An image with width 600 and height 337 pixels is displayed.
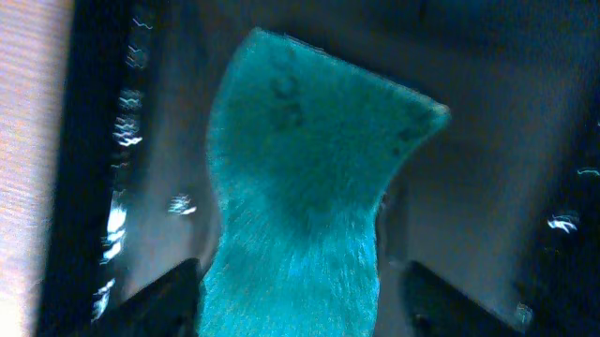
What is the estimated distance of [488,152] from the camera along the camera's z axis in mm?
124

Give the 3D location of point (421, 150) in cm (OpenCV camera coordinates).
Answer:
(4.9, -0.8, 12.6)

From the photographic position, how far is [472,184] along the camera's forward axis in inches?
5.00

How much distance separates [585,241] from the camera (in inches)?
4.74

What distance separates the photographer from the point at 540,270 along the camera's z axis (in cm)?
12.8

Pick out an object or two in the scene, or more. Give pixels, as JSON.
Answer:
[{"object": "green sponge", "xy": [309, 187]}]

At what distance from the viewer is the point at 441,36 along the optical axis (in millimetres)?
118

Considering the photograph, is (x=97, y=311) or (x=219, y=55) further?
(x=97, y=311)

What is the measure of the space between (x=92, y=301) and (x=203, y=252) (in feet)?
0.212

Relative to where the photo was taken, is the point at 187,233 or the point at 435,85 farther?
the point at 187,233

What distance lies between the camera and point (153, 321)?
6.6 cm

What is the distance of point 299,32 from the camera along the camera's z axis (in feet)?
0.400

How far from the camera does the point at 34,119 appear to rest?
14.2 cm

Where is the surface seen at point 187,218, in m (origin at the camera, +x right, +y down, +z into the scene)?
(-0.053, 0.023, 0.140)

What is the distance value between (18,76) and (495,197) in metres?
0.219

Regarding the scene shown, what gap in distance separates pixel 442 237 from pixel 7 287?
0.727 ft

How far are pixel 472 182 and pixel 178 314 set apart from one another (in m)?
0.118

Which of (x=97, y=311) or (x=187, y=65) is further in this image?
(x=97, y=311)
